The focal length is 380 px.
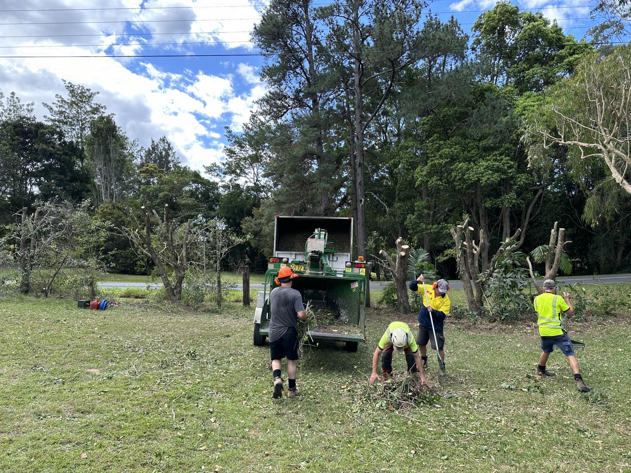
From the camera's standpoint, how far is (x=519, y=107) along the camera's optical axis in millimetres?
21625

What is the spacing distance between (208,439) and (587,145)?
12322 mm

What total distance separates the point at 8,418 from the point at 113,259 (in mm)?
28104

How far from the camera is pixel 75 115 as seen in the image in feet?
156

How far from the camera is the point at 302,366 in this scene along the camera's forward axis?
22.6 ft

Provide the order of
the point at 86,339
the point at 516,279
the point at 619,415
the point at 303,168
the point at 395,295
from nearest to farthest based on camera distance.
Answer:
the point at 619,415
the point at 86,339
the point at 516,279
the point at 395,295
the point at 303,168

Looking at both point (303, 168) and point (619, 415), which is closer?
point (619, 415)

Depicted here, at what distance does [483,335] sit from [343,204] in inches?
561

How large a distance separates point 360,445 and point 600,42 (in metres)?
19.4

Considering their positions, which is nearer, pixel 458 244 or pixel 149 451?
pixel 149 451

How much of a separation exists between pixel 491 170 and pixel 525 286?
12.8 m

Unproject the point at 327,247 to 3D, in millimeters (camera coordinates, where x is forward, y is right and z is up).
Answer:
(9250, 292, -260)

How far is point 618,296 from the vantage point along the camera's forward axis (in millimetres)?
14078

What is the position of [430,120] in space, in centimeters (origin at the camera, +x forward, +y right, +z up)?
(2525, 761, 769)

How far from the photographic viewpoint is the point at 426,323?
651 cm

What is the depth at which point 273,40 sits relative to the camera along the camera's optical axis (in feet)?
63.4

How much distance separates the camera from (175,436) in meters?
4.03

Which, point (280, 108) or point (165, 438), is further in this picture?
point (280, 108)

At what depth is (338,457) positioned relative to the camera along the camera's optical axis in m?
3.86

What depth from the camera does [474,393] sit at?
568 centimetres

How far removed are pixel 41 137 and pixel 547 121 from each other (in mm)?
45097

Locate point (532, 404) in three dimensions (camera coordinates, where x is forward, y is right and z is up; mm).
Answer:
(5281, 2997, -2318)

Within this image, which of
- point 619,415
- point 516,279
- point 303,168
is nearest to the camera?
point 619,415
